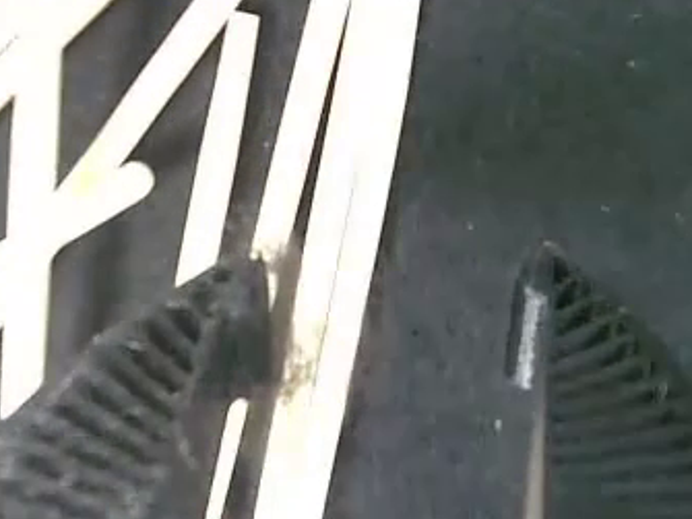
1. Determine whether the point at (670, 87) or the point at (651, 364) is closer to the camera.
point at (651, 364)
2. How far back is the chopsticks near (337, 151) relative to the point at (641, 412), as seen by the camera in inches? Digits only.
1.8
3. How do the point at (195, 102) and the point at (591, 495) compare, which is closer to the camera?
point at (591, 495)
